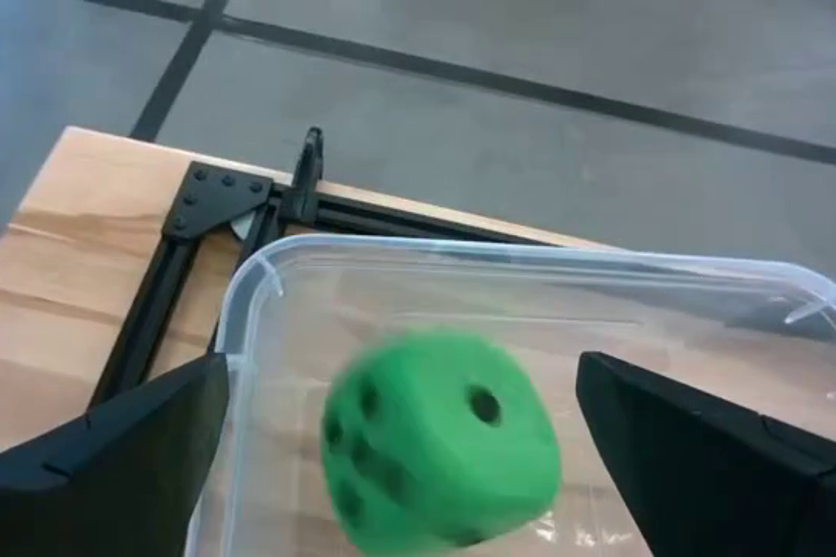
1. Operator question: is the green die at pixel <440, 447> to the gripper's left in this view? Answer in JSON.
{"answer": false}
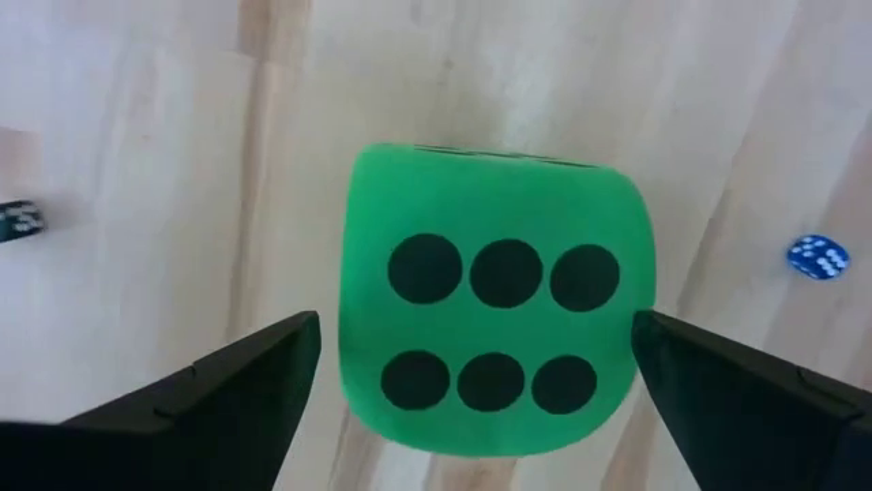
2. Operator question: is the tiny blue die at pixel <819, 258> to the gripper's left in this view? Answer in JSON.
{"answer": false}
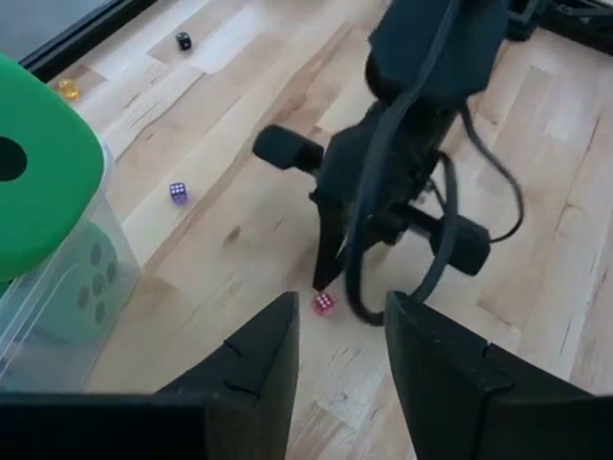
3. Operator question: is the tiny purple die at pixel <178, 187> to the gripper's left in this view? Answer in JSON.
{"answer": true}
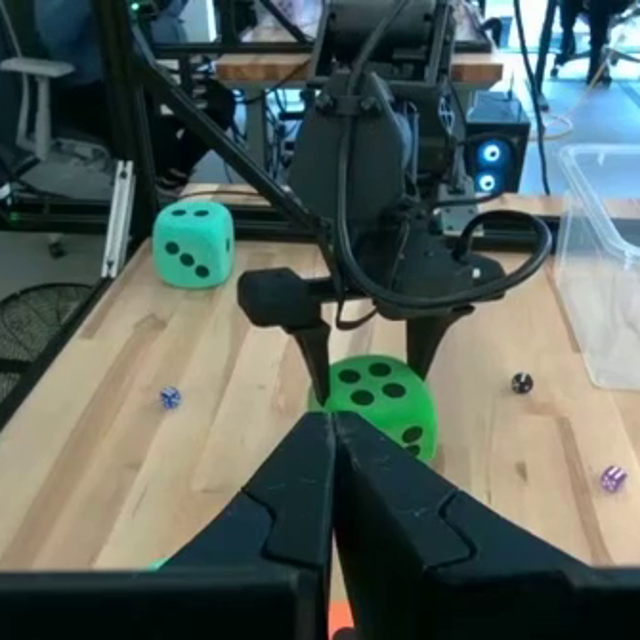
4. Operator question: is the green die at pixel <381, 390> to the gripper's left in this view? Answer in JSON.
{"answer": false}
